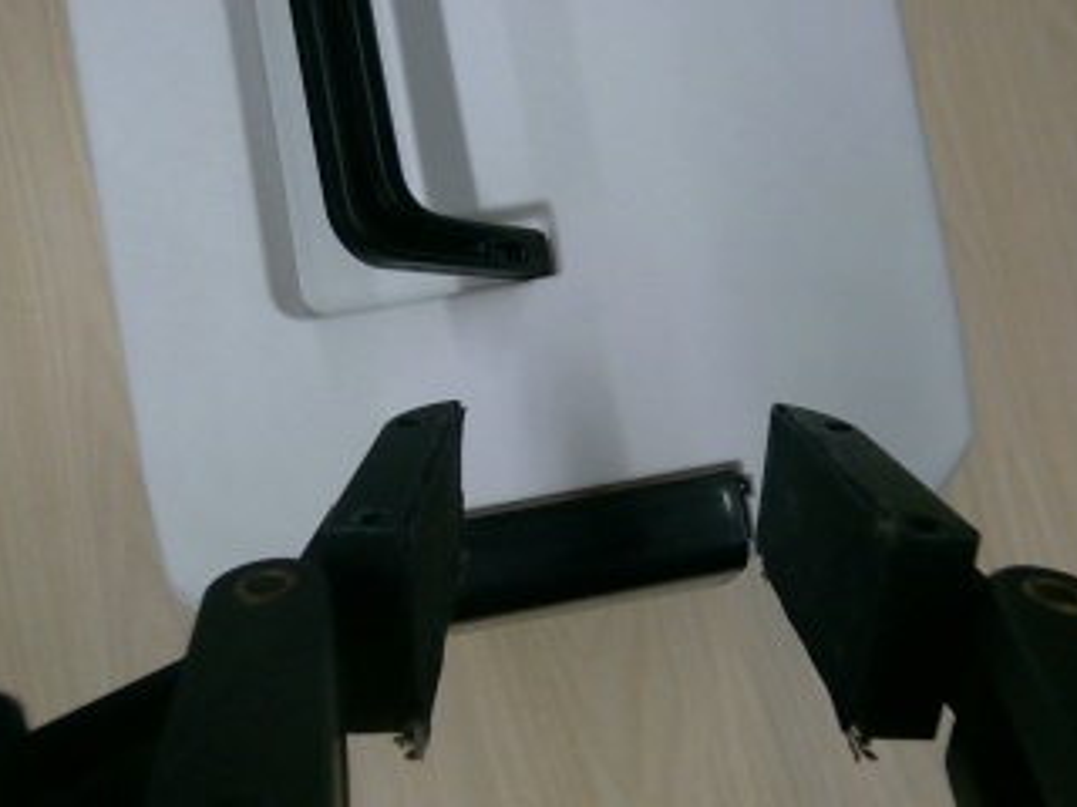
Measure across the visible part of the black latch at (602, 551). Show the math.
Actual size: about 2.2 cm
Endpoints: (590, 490), (610, 592)
Size in pixels = sqrt((610 - 590)^2 + (592 - 490)^2) = 104 px
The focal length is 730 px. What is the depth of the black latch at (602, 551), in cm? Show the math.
Depth = focal length * actual size / size in pixels = 730 * 2.2 / 104 = 15.4 cm
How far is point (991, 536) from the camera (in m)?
0.298
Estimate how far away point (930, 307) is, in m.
0.152
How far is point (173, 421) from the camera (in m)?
0.147
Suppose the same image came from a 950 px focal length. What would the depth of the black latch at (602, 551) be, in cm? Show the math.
Depth = focal length * actual size / size in pixels = 950 * 2.2 / 104 = 20.1 cm
